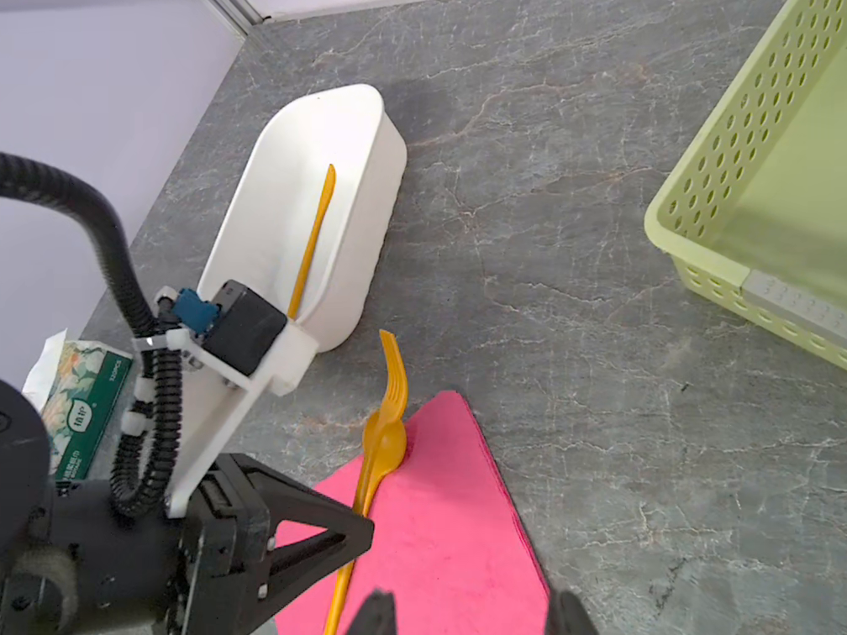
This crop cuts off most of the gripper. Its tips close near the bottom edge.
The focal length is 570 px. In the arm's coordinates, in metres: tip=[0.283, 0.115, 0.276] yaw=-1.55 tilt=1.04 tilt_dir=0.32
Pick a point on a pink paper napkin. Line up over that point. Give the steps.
Pink paper napkin: pixel (449, 557)
Going straight down, the gripper lands at: (687, 626)
Offset right in the image ~ -0.143 m
Offset up in the image ~ 0.040 m
Image right, in the arm's axes = (cos(yaw), sin(yaw)) = (cos(-1.55), sin(-1.55)) = (0.021, -1.000)
Image up, in the arm's axes = (-sin(yaw), cos(yaw)) = (1.000, 0.021)
Move = offset right * image right + offset up * image up = -0.143 * (0.021, -1.000) + 0.040 * (1.000, 0.021) = (0.037, 0.144) m
New position = tip + move = (0.283, 0.115) + (0.037, 0.144) = (0.320, 0.259) m
Length of the move = sqrt(0.037**2 + 0.144**2) = 0.149 m
Lined up before the move (within 0.02 m)? 0.149 >= 0.02, so no
